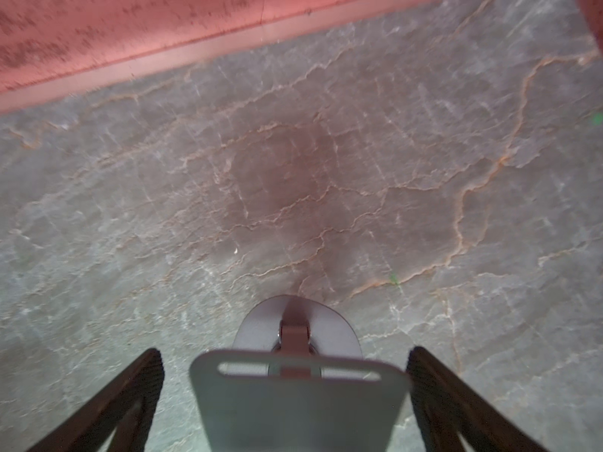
how far away is the spot at (523,329) from the camera in this shot
[centimetres] Format: JSON

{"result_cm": 17.4}

Taking 10 cm as the threshold, is the spot at (465,145) beyond it from the camera? Format: JSON

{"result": true}

So how far away from us is the spot at (173,248) in this picture? [centimetres] Format: JSON

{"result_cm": 17.0}

The spot at (484,162) is how far from the spot at (38,404)? [centimetres] Format: JSON

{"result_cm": 33.3}

